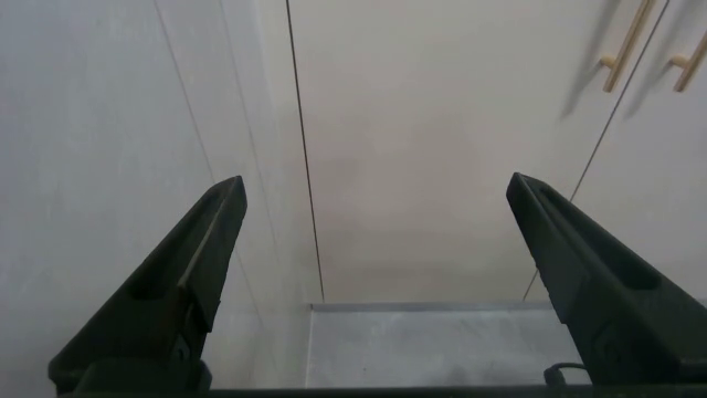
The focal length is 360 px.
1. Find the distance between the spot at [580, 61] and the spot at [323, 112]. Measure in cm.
30cm
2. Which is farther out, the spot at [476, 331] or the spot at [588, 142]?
the spot at [476, 331]
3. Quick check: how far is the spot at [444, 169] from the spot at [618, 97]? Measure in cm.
22cm
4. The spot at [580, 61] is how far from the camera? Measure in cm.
39cm
